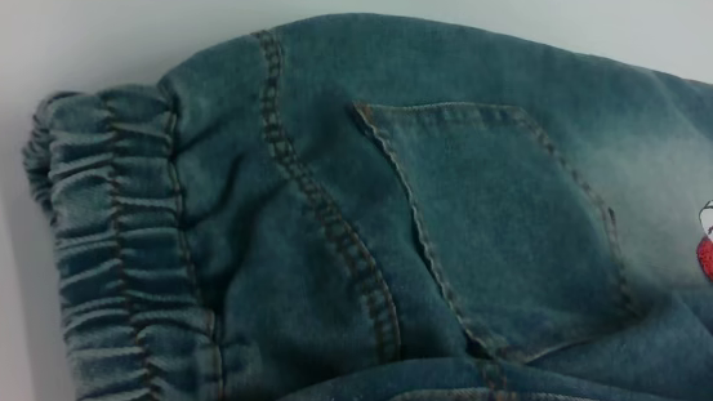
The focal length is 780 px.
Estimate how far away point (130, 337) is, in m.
0.23
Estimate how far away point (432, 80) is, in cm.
34.6
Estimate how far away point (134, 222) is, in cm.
23.8
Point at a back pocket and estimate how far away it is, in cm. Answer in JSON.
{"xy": [516, 235], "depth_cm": 32.9}
